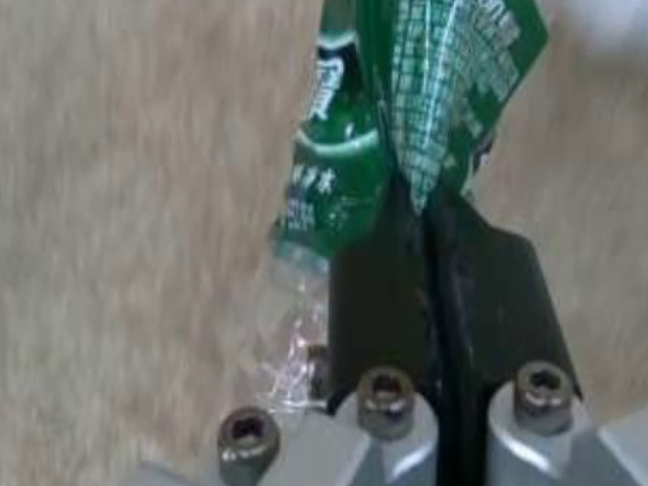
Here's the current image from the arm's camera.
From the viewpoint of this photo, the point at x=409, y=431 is ninety-four millimetres away.
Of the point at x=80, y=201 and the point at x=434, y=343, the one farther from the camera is the point at x=80, y=201.
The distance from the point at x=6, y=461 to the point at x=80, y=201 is ninety-four millimetres.
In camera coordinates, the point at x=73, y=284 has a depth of three hundred twenty-one millimetres.
